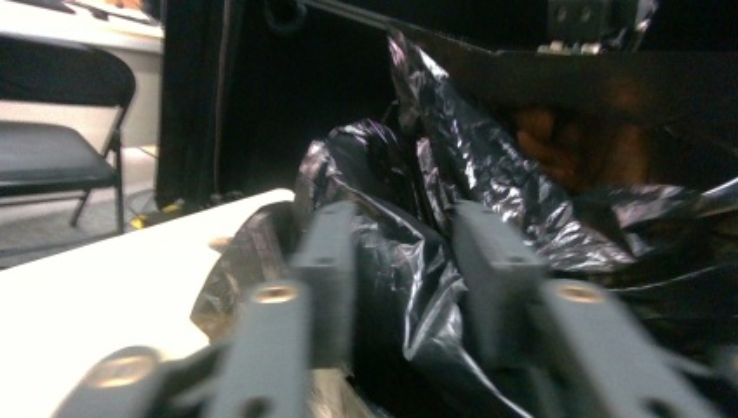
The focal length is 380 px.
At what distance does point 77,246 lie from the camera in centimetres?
134.3

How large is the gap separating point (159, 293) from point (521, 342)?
44.4 cm

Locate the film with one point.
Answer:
[409,262]

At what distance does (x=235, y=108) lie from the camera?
153.4cm

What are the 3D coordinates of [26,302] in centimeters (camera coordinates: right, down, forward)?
(-33.3, 9.1, 36.4)

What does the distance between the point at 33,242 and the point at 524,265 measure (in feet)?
5.606

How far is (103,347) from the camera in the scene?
0.347 m

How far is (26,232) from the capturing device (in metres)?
1.321

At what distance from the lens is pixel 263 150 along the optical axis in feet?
5.243

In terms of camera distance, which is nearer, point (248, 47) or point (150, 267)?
point (150, 267)

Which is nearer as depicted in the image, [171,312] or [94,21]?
[171,312]

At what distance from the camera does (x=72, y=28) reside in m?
1.256

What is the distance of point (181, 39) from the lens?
50.10 inches

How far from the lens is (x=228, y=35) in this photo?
4.439ft

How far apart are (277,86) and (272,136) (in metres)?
0.203

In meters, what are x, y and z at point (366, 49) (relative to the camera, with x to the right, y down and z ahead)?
(-0.012, -0.555, 1.313)

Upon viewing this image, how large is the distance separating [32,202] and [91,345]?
151.9 centimetres

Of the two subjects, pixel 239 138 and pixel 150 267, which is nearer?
pixel 150 267
